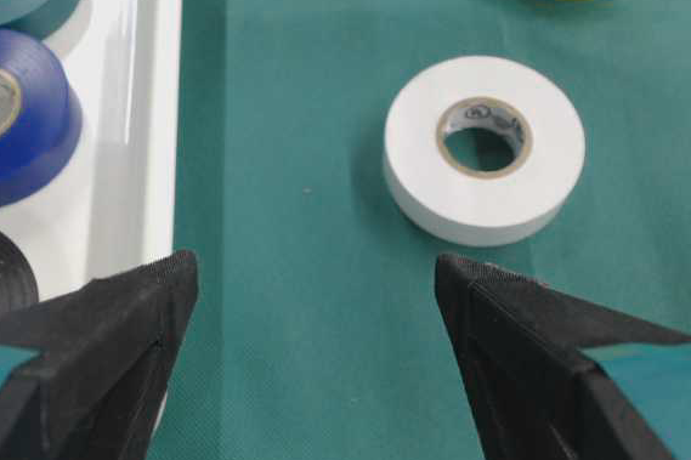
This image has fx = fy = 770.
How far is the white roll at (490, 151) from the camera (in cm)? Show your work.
Physical size: about 7.5 cm
Opposite edges: (385, 151), (584, 151)
Apparent size = 584 - 385 = 199 px
Depth = focal length * physical size / apparent size = 770 * 7.5 / 199 = 29.0 cm
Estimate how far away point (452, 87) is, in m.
0.306
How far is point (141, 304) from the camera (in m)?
0.131
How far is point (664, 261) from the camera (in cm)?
29.1
